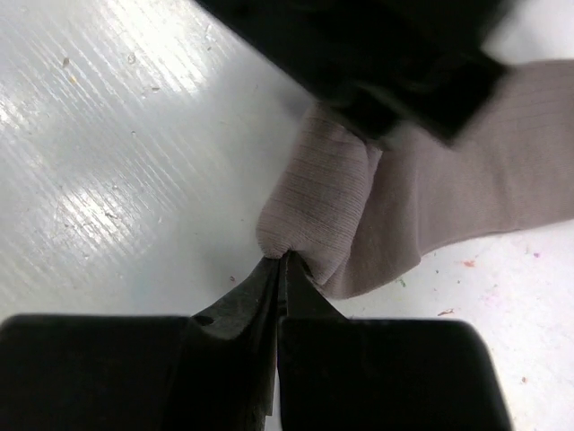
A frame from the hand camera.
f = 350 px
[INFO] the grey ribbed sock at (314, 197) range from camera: 137 millimetres
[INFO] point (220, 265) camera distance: 151 millimetres
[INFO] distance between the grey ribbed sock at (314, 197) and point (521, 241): 122 millimetres
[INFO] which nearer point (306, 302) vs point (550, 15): point (306, 302)
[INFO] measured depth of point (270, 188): 155 millimetres
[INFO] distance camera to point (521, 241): 183 millimetres
